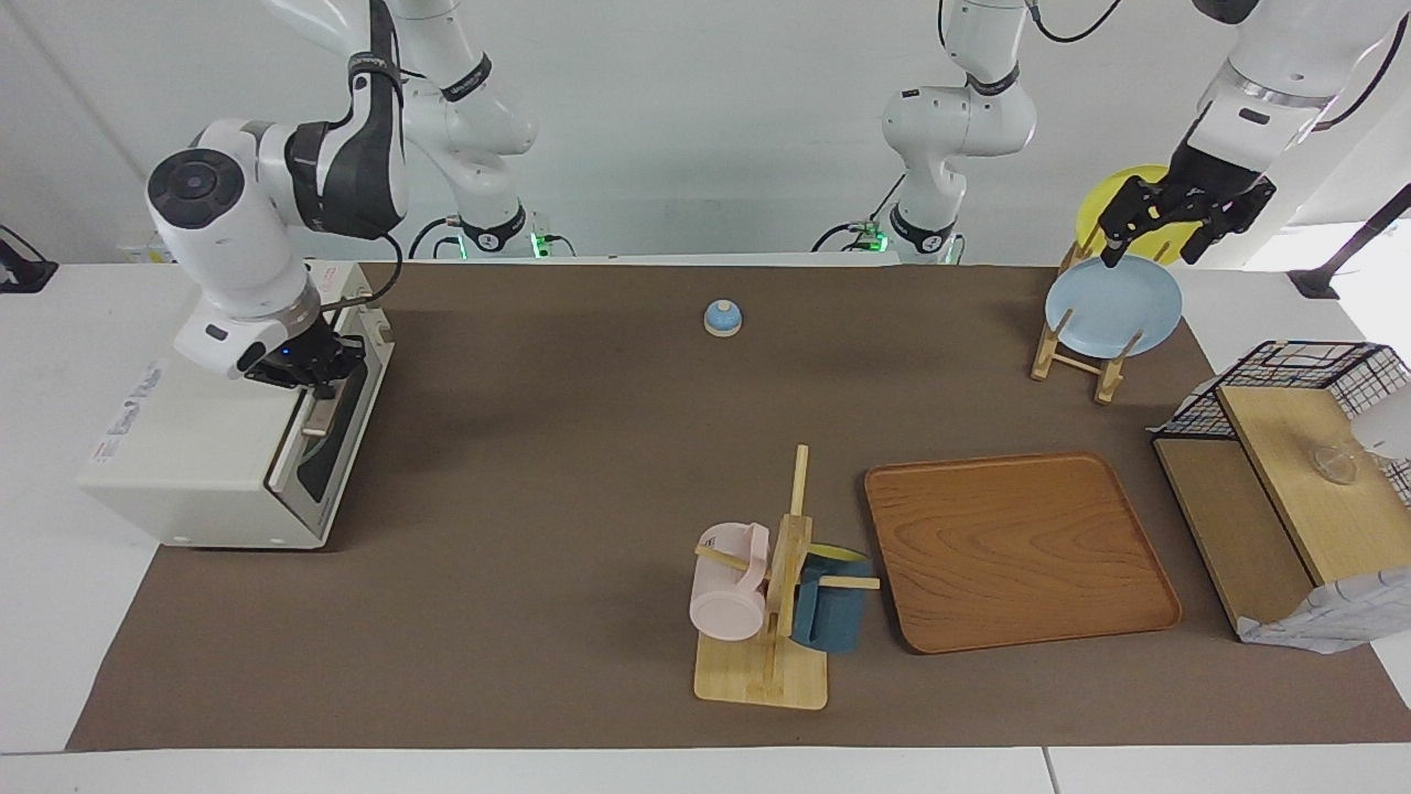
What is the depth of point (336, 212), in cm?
61.8
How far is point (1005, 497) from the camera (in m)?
0.973
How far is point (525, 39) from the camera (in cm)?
149.9
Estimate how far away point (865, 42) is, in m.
1.545
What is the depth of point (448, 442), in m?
1.018
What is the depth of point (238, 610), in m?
0.866
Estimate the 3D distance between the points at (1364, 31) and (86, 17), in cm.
207.8
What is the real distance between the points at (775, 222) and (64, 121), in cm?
176.0
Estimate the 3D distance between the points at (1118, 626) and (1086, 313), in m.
0.483
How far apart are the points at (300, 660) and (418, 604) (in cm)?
14.5
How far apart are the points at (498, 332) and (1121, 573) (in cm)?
100.2
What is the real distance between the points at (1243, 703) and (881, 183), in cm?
140.5
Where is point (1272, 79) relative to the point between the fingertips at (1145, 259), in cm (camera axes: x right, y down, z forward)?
-2.8, -10.3, -19.9
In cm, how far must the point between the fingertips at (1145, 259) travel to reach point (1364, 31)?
27.1
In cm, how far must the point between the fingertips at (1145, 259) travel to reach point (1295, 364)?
34.4
